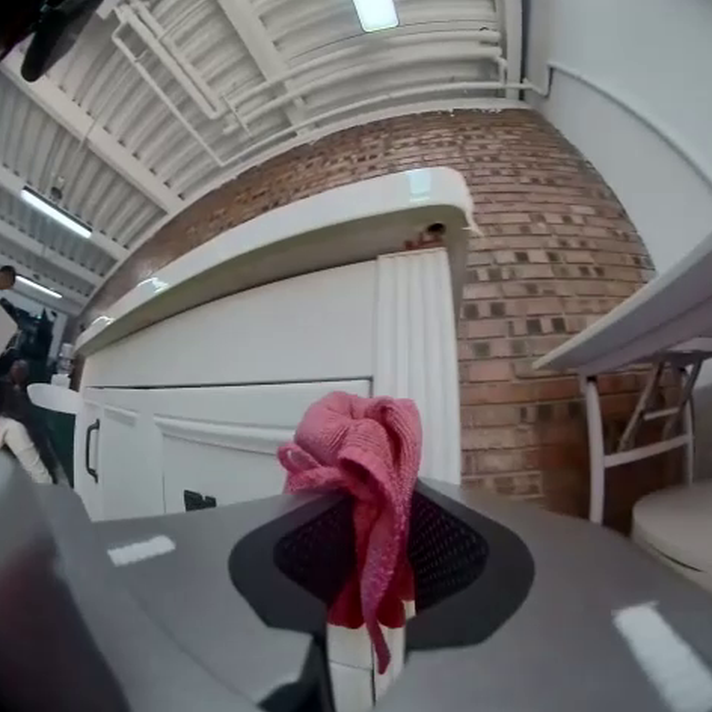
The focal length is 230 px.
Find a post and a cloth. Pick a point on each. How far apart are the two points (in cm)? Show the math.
Post: at (417, 365), depth ≈ 13.6 cm
Cloth: at (359, 462), depth ≈ 8.6 cm
Offset in the image plane ≈ 4.8 cm
Depth offset = 13.6 - 8.6 = 5.0 cm
Total distance = √(offset in the image plane² + depth offset²) = √(4.8² + 5.0²) = 6.9 cm
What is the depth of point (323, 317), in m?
0.16
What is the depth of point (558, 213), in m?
0.64
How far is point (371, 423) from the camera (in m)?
0.10
